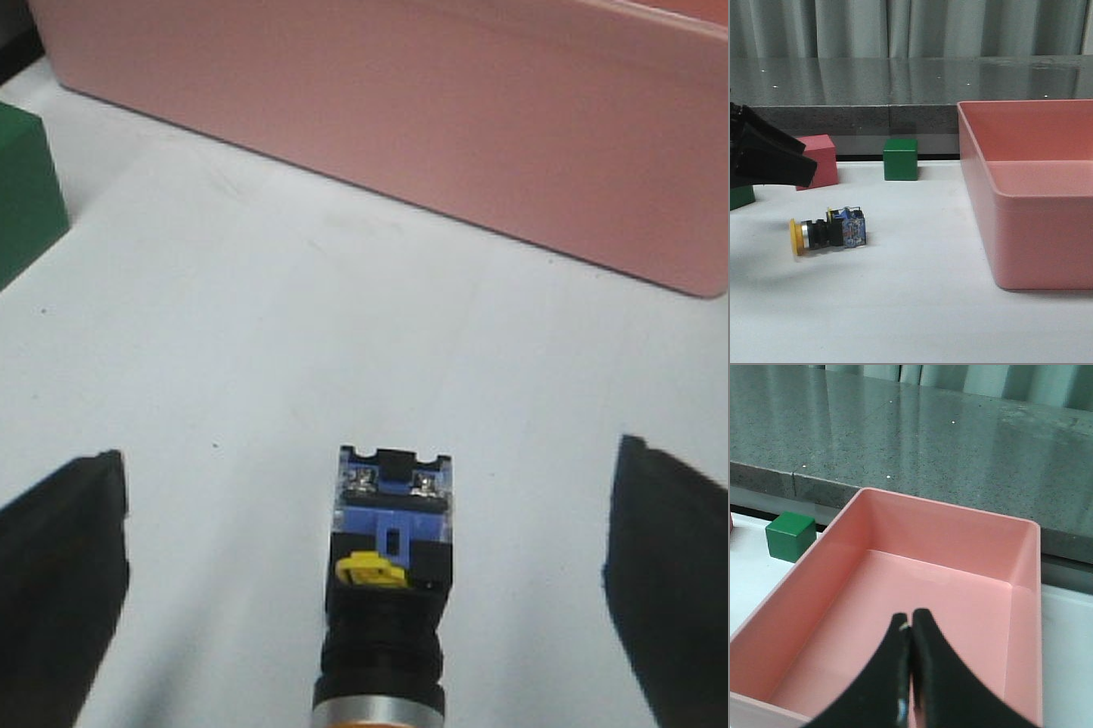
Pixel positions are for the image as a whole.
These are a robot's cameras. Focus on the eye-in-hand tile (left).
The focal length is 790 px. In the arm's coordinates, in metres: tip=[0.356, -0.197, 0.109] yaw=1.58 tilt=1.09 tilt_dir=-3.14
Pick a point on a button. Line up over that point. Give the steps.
Button: pixel (385, 599)
Where the gripper would land: (347, 700)
Gap right in the image ~ 0.008 m
Gap up in the image ~ 0.022 m
Image right, in the arm's axes = (cos(yaw), sin(yaw)) = (cos(1.58), sin(1.58)) = (-0.009, 1.000)
Image up, in the arm's axes = (-sin(yaw), cos(yaw)) = (-1.000, -0.009)
Move = gap right * image right + gap up * image up = 0.008 * (-0.009, 1.000) + 0.022 * (-1.000, -0.009) = (-0.022, 0.008) m
Target = tip + move = (0.356, -0.197) + (-0.022, 0.008) = (0.334, -0.189) m
Length of the move = sqrt((-0.022)**2 + 0.008**2) = 0.023 m
Lined up before the move (within 0.02 m)? 0.023 >= 0.02, so no
